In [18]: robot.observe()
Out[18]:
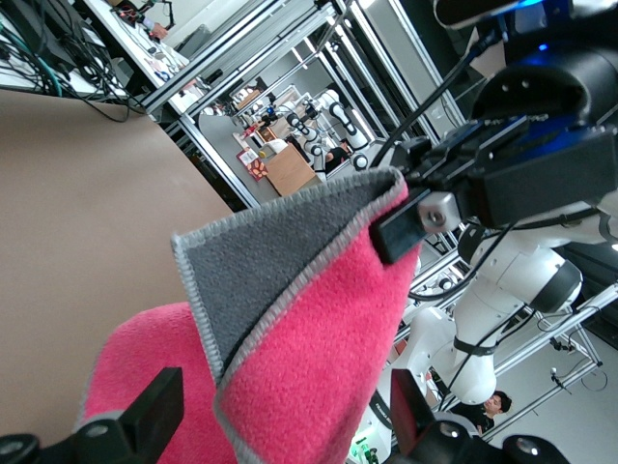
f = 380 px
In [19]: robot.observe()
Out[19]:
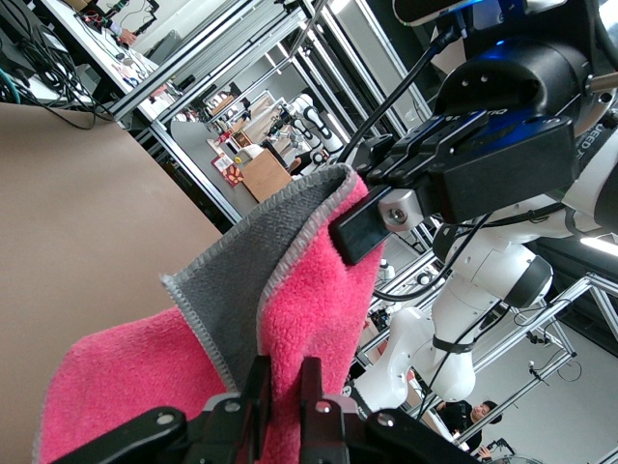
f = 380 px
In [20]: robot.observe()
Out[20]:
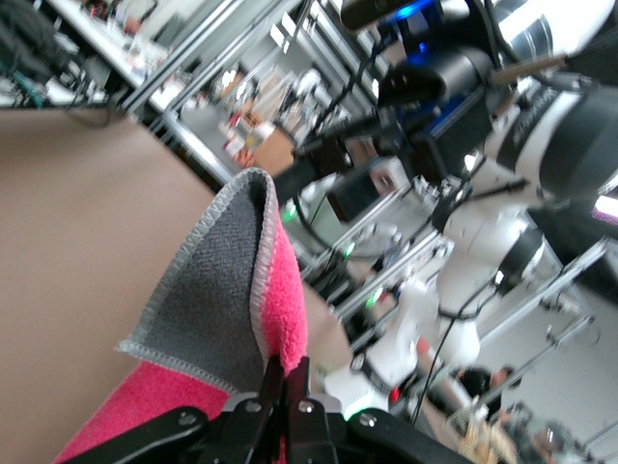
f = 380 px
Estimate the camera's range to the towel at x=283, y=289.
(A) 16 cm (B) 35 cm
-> A
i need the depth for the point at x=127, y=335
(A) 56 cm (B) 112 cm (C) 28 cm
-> A
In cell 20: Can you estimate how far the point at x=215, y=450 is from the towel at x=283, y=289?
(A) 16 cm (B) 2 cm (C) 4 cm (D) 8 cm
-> D
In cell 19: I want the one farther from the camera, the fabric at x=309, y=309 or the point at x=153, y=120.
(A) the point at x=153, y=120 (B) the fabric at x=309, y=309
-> A
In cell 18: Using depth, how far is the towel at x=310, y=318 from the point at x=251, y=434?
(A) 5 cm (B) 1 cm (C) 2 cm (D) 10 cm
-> A
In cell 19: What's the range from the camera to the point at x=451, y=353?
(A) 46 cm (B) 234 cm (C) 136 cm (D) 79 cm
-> D
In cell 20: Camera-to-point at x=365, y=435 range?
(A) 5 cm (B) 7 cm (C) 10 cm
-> C
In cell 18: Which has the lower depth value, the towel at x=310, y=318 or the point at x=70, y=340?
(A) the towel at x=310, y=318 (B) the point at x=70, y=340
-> A
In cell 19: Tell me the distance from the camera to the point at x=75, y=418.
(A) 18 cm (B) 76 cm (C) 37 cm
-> A
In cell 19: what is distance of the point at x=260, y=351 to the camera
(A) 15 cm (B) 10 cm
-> A
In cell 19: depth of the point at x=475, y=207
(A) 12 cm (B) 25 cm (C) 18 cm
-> C
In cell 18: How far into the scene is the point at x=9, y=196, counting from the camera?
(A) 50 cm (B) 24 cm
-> A
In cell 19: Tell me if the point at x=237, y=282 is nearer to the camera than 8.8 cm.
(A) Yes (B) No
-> B
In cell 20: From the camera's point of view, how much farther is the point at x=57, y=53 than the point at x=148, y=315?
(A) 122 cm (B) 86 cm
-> B
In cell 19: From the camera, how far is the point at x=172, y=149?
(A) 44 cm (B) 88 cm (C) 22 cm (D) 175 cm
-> D
